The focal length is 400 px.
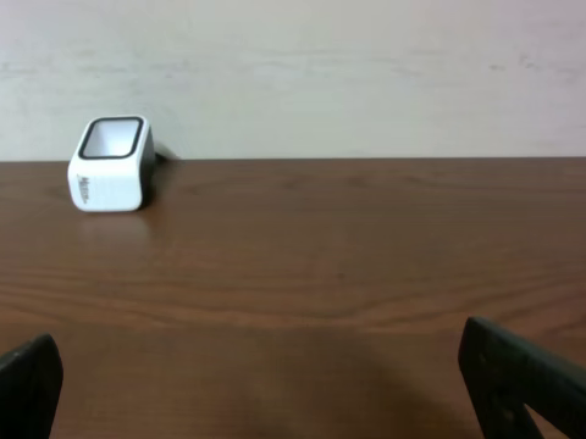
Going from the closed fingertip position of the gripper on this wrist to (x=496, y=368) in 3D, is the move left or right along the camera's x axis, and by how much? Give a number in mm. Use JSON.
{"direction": "right", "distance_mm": 52}

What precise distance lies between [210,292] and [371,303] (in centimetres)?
14.3

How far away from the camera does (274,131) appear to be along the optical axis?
0.596 m

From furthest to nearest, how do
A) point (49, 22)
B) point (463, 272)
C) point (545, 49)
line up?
point (545, 49) > point (49, 22) > point (463, 272)

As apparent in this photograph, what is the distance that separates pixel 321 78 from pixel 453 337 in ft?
1.253

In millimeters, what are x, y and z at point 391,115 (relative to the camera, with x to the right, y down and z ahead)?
(140, -151, 589)

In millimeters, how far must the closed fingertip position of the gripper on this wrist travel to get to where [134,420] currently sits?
206

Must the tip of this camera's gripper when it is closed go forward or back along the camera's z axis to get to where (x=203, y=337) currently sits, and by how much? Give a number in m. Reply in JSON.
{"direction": "forward", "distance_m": 0.217}

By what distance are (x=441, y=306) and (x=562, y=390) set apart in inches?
11.61

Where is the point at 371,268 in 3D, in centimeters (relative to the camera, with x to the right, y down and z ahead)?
(7.4, 4.7, 39.1)

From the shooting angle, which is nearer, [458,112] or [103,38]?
[103,38]

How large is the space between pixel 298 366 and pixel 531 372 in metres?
0.233

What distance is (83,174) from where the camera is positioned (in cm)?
44.4

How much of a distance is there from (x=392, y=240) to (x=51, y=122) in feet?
1.744

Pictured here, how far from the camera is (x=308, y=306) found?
1.134 feet

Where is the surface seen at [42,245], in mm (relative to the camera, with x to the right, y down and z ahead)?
(-279, 29, 411)

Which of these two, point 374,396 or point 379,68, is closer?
point 374,396

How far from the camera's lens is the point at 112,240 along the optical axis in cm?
42.1

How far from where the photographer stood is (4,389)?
0.069 m

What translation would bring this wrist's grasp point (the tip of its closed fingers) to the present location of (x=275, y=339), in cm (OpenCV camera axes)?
(-0.4, 6.0, 21.8)

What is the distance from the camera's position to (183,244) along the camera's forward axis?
1.378 ft

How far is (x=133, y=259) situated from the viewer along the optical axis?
0.395 m

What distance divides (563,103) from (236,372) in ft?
1.902

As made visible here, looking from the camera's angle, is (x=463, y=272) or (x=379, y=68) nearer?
(x=463, y=272)

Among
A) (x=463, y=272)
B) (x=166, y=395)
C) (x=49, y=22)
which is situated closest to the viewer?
(x=166, y=395)

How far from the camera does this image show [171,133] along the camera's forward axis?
0.594m

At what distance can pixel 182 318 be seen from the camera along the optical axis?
327 millimetres
